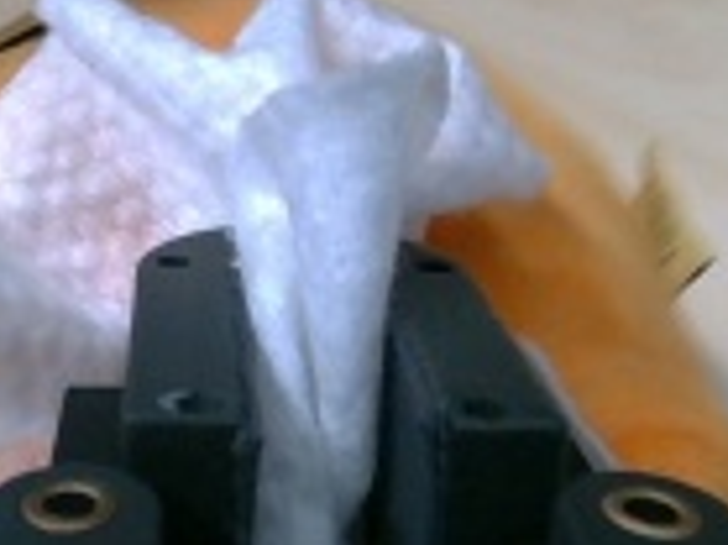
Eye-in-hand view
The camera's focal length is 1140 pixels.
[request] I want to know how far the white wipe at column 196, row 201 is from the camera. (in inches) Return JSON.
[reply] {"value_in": 4.8}
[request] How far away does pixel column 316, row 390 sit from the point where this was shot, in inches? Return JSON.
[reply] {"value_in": 3.5}
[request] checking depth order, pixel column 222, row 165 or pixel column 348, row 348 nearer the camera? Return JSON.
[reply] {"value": "pixel column 348, row 348"}
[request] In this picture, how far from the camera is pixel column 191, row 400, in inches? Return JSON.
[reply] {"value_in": 3.0}
